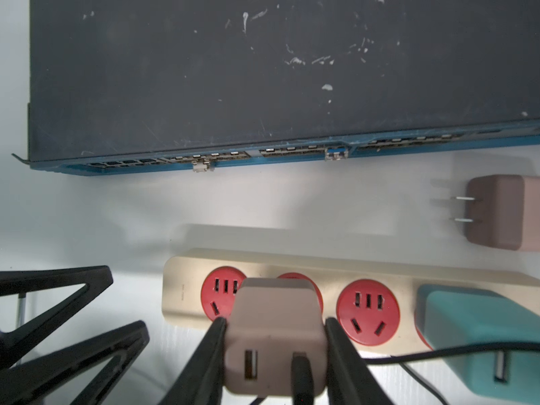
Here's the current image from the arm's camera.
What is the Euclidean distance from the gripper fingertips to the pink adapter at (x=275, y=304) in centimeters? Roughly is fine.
Around 1 cm to the pink adapter at (x=275, y=304).

